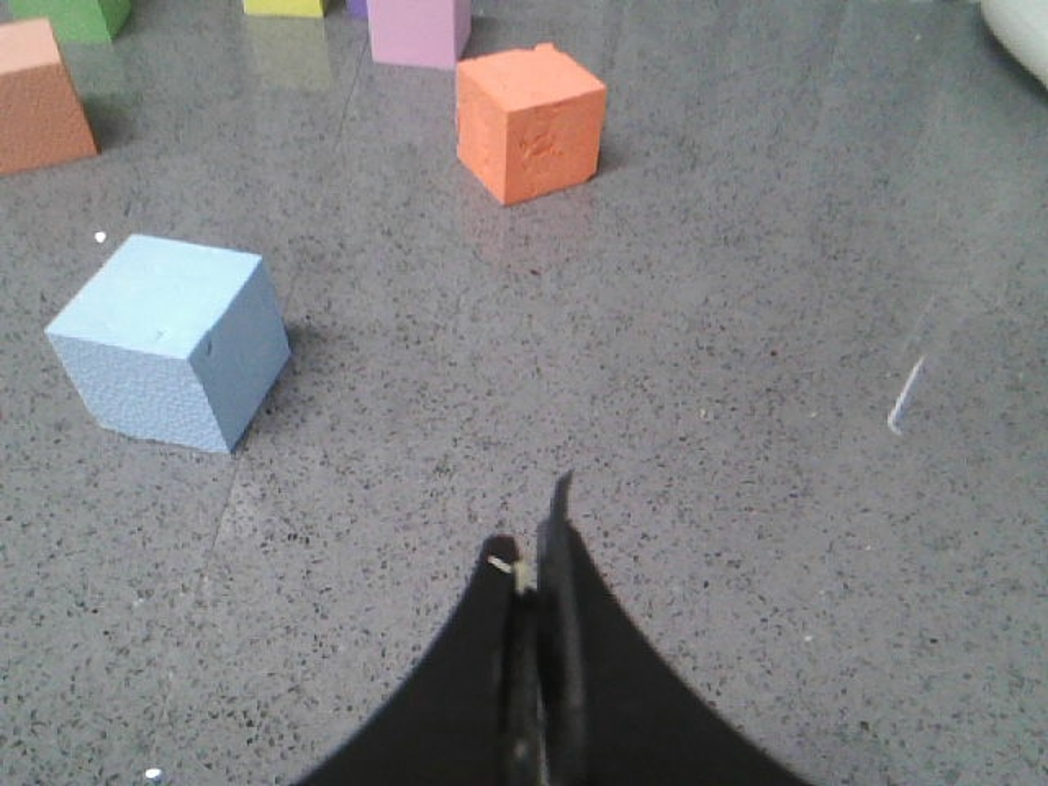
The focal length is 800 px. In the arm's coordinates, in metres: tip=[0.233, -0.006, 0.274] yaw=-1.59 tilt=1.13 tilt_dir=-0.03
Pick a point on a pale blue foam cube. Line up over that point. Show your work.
Pale blue foam cube: pixel (169, 343)
Going straight down, the gripper lands: below the image
Offset right in the image ~ -0.133 m
Offset up in the image ~ 0.160 m
Image right, in the arm's axes = (cos(yaw), sin(yaw)) = (cos(-1.59), sin(-1.59)) = (-0.019, -1.000)
Image up, in the arm's axes = (-sin(yaw), cos(yaw)) = (1.000, -0.019)
Move = offset right * image right + offset up * image up = -0.133 * (-0.019, -1.000) + 0.160 * (1.000, -0.019) = (0.163, 0.130) m
New position = tip + move = (0.233, -0.006) + (0.163, 0.130) = (0.396, 0.124) m
Length of the move = sqrt(0.163**2 + 0.130**2) = 0.208 m
Already lined up (within 0.02 m)? 0.208 >= 0.02, so no
